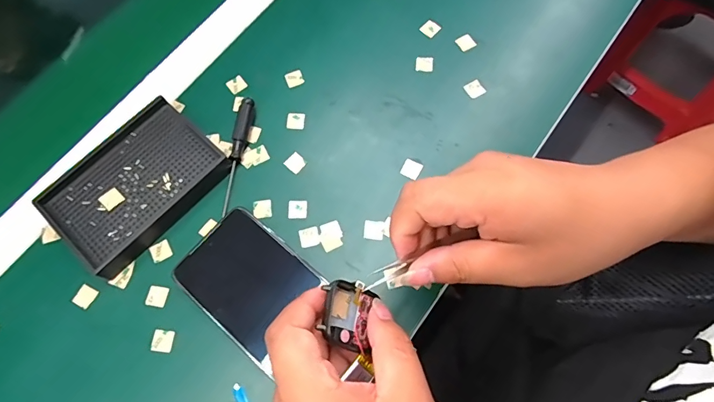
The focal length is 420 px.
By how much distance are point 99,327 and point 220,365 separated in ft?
0.344

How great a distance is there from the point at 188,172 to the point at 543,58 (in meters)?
0.346

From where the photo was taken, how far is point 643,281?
13.14 inches

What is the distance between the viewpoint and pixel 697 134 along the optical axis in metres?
0.282

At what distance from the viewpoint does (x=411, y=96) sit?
38.9cm

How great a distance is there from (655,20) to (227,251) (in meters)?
1.132

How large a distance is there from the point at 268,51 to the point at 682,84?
168.8cm

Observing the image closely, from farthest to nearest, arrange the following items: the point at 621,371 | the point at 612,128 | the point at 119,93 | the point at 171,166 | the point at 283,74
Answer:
the point at 612,128 > the point at 119,93 > the point at 283,74 > the point at 171,166 > the point at 621,371

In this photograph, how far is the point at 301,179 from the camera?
1.205 feet

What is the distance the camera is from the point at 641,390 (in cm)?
26.3

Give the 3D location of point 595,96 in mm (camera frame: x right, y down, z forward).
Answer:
(664, -290, 1170)

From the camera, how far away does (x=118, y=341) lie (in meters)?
0.331

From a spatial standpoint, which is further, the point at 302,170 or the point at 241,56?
the point at 241,56

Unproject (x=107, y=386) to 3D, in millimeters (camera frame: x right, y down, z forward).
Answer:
(-190, 141, 321)

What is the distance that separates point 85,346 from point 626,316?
42.7 centimetres

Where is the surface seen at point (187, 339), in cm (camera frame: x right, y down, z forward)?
(-13.1, 10.8, 32.7)

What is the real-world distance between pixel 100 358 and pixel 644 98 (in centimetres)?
124.9

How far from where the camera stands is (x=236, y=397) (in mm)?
311

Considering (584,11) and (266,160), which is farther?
(584,11)

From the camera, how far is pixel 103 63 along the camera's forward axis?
93.6 cm

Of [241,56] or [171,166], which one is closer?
[171,166]

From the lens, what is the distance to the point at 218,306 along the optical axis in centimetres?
32.1

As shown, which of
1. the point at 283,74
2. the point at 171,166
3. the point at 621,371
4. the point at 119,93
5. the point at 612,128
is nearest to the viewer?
the point at 621,371
